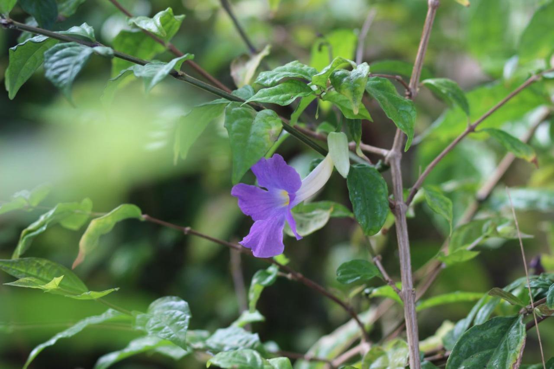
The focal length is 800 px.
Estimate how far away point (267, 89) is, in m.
0.325
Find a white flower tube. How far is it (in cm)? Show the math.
Position in the image: (314, 181)
Edges: (293, 205), (332, 159)
Size in the image = sqrt((332 - 293)**2 + (205 - 159)**2) = 60 px
True size ~ 2.7 cm
Depth = focal length * true size / size in the image = 800 * 2.7 / 60 = 36.0 cm
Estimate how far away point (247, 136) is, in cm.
31.4
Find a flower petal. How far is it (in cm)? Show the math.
Position in the image: (259, 201)
Edges: (231, 193), (285, 207)
Size in the image = sqrt((285 - 231)**2 + (207 - 193)**2) = 56 px
True size ~ 2.5 cm
Depth = focal length * true size / size in the image = 800 * 2.5 / 56 = 35.7 cm
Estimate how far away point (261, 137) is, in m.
0.314
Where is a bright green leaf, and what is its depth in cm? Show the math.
Position in the image: (249, 135)
Edges: (238, 181), (255, 95)
Size in the image = sqrt((255 - 238)**2 + (181 - 95)**2) = 88 px
True size ~ 3.5 cm
Depth = focal length * true size / size in the image = 800 * 3.5 / 88 = 31.8 cm
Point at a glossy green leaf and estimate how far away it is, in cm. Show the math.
Position in the image: (74, 332)
Edges: (23, 366), (118, 312)
Size in the image = sqrt((118 - 23)**2 + (366 - 312)**2) = 109 px
True size ~ 5.3 cm
Depth = focal length * true size / size in the image = 800 * 5.3 / 109 = 38.9 cm
